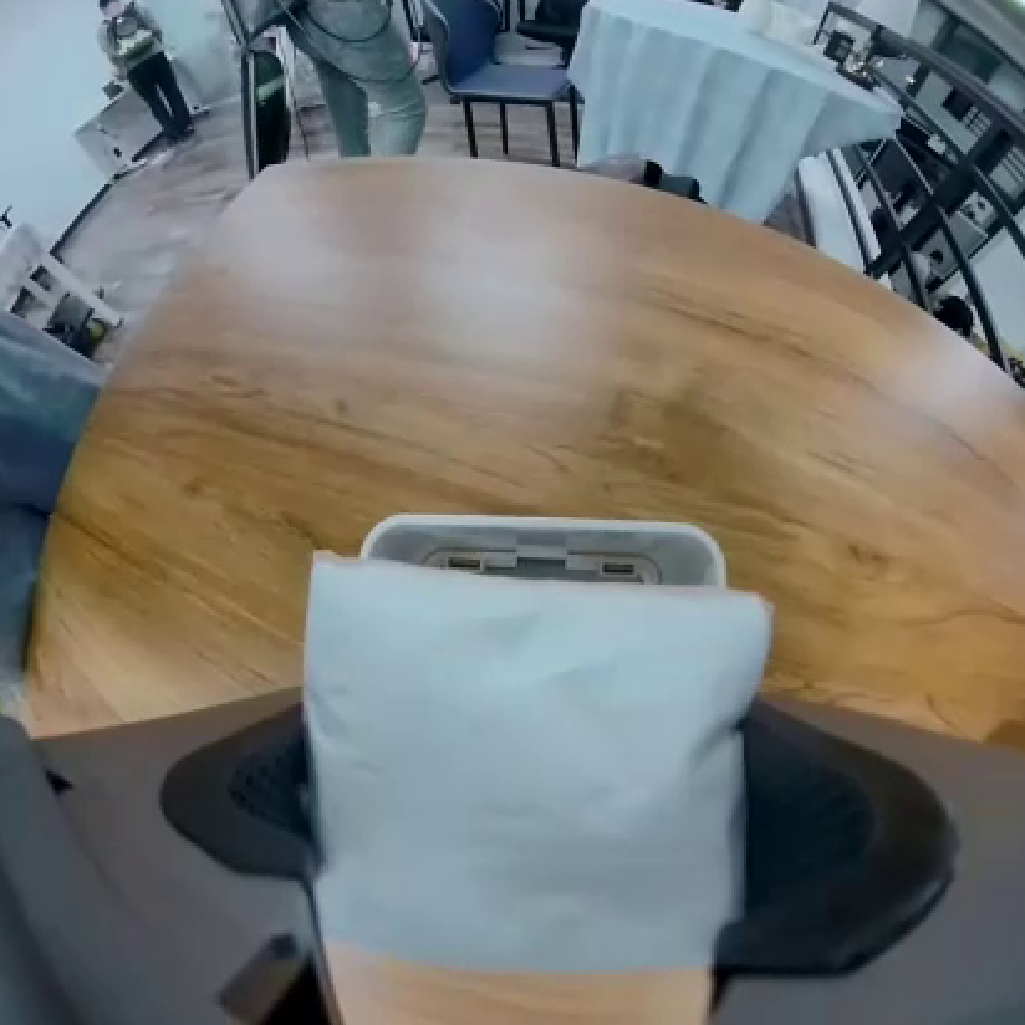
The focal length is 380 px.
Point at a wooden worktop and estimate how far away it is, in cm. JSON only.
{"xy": [570, 332], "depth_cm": 22.5}
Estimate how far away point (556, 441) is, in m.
0.209
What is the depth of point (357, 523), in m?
0.200
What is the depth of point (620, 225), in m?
0.249
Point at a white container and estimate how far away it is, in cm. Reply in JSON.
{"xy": [538, 543], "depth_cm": 12.0}
